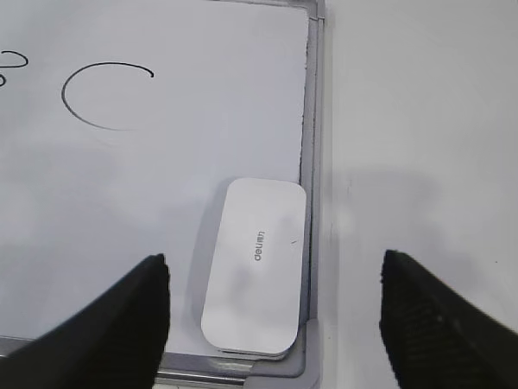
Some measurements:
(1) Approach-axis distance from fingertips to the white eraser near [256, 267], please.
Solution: 137 mm from the fingertips.
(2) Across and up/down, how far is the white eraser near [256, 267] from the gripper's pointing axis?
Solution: It's 9 mm left and 90 mm down.
